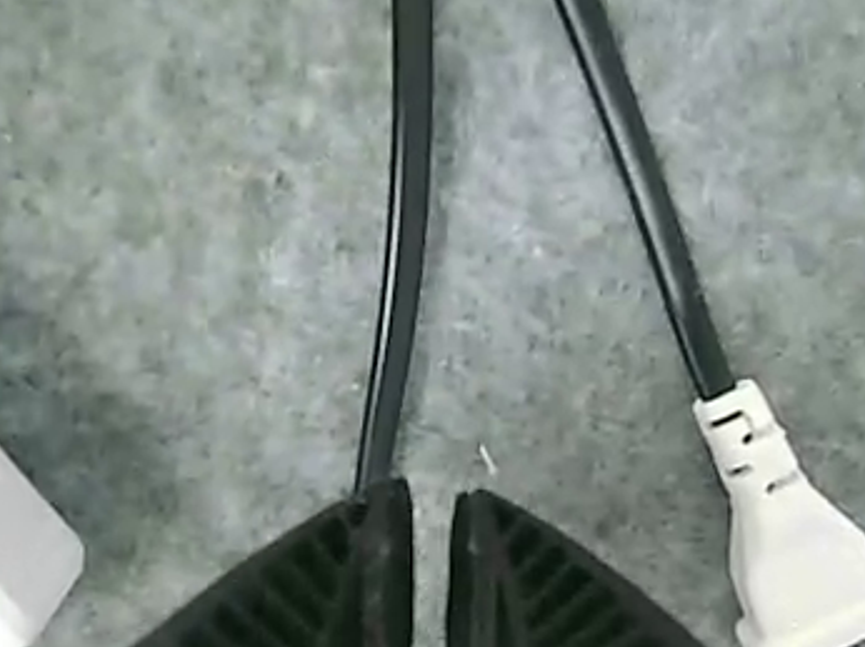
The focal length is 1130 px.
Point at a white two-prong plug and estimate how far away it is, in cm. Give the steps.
Location: (818, 590)
Opposite edges: (741, 604), (850, 520)
Span in the image = sqrt((850 - 741)**2 + (604 - 520)**2) = 138 px
Real span ~ 1.9 cm
Depth = focal length * real span / span in the image = 1130 * 1.9 / 138 = 15.6 cm
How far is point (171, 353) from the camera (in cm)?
15.3
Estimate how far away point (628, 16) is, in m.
0.151
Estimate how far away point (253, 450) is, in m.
0.156
